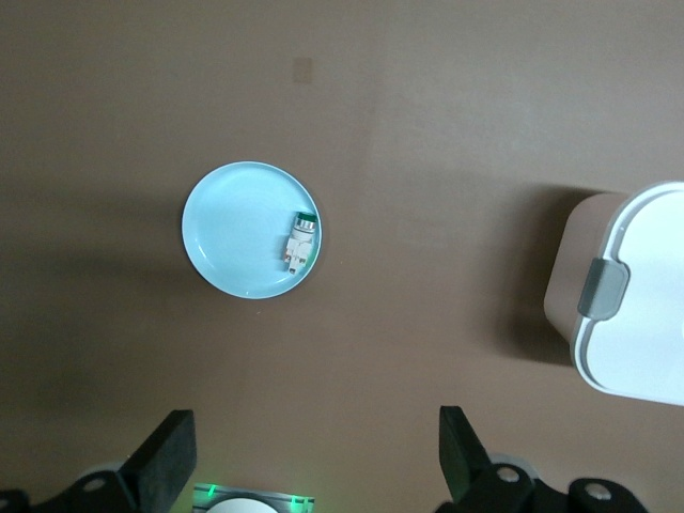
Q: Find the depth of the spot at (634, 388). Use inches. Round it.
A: 18 inches
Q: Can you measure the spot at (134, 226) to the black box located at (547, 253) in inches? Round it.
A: black box not visible
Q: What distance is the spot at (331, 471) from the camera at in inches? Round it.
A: 26 inches
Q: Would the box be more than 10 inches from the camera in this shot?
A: yes
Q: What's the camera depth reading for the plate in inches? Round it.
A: 22 inches
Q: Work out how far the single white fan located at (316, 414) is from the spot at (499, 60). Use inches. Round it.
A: not in frame
